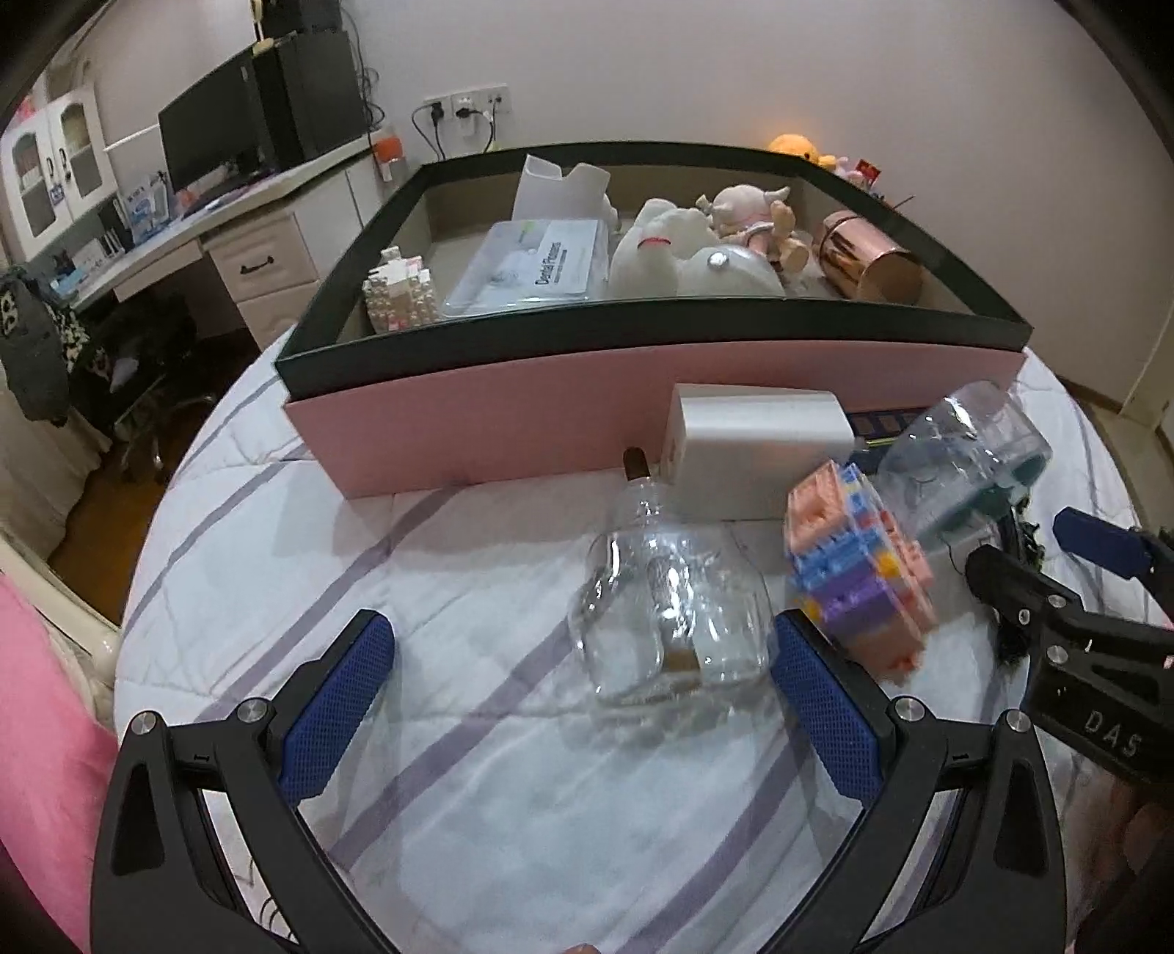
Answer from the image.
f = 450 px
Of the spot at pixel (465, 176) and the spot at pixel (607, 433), the spot at pixel (607, 433) is lower.
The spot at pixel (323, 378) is 4.7 cm above the bed.
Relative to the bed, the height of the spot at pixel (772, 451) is 2.8 cm.
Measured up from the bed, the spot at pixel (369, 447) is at 2.1 cm.
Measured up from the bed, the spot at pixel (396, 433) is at 2.5 cm.
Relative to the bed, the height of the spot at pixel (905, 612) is 3.3 cm.
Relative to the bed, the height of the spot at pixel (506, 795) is 0.0 cm.
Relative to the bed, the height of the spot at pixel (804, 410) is 3.3 cm.
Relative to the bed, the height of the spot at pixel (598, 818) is 0.0 cm.
